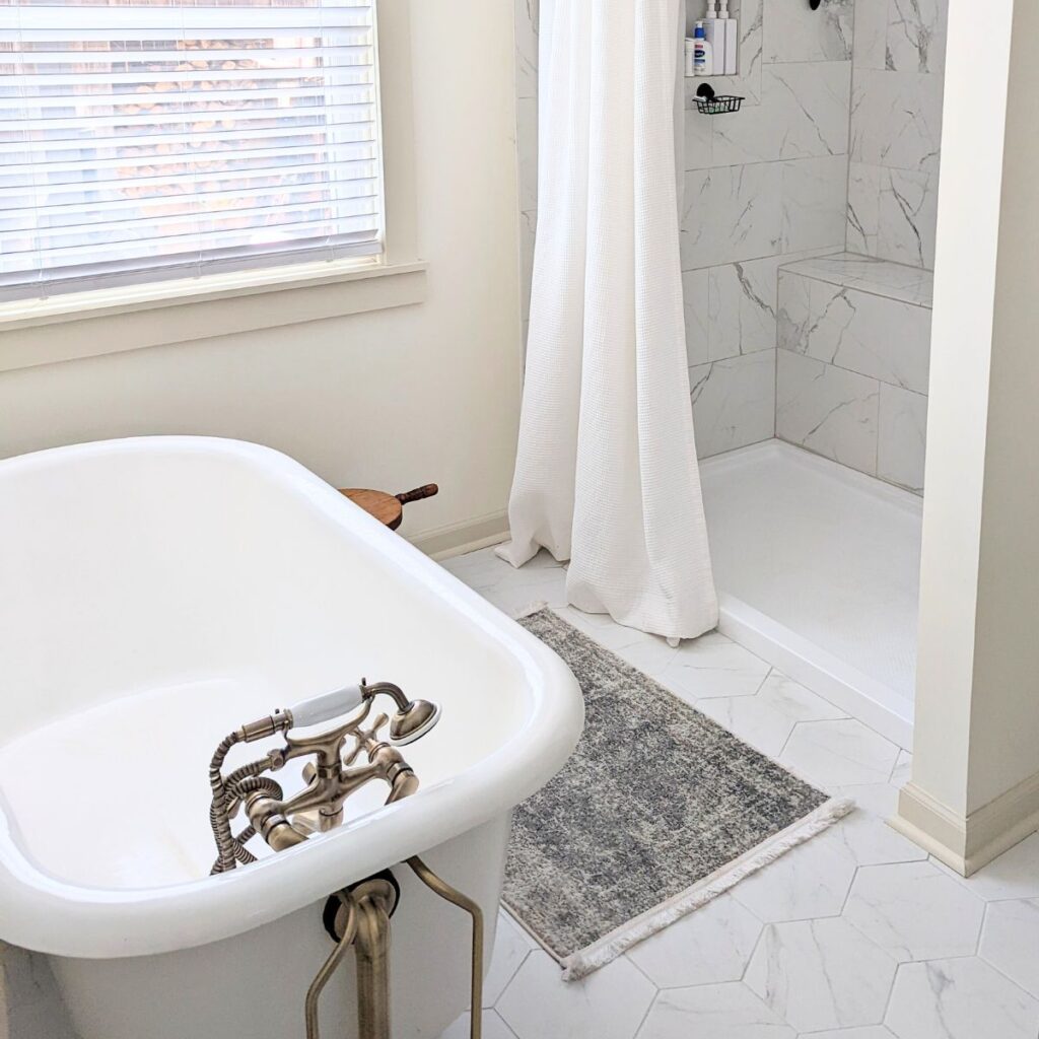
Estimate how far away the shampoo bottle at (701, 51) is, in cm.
349.6
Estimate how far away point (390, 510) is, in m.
3.010
